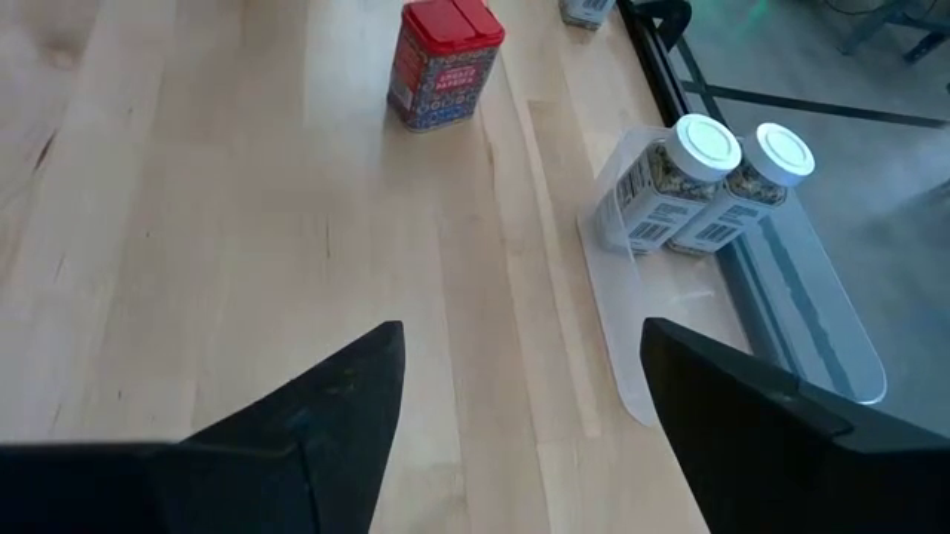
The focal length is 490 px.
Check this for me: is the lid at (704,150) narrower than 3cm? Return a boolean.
False
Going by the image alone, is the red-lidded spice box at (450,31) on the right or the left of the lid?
left
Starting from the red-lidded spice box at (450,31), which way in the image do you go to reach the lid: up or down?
down
